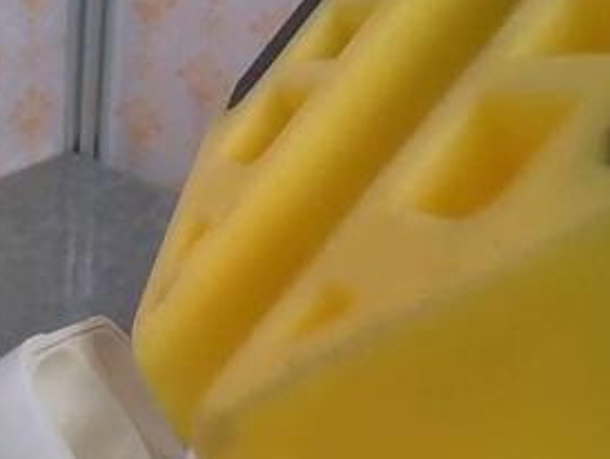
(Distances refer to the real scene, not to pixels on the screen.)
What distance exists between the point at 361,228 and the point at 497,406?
1.6 centimetres

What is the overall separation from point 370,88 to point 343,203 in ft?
0.035

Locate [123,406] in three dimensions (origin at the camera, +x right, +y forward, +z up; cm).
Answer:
(-1.6, 7.7, -1.6)

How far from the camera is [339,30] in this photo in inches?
3.74

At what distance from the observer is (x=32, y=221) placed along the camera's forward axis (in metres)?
0.744

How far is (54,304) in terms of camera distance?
0.639m

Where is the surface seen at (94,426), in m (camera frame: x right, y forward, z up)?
(-0.017, 0.070, -0.016)

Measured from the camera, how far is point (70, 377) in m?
0.070

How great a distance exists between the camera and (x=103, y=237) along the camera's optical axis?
74.1 centimetres

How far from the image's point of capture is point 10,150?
84.6cm

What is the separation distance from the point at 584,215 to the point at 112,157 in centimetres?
91.6

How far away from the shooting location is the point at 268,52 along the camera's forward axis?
0.106 metres

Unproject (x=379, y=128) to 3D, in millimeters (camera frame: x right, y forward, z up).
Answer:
(7, 82, 9)

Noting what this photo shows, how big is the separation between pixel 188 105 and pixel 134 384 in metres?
0.801

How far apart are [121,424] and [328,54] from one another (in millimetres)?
45

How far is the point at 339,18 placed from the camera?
0.095 meters

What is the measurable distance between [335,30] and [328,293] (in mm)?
45

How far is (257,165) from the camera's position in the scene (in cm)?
8.3
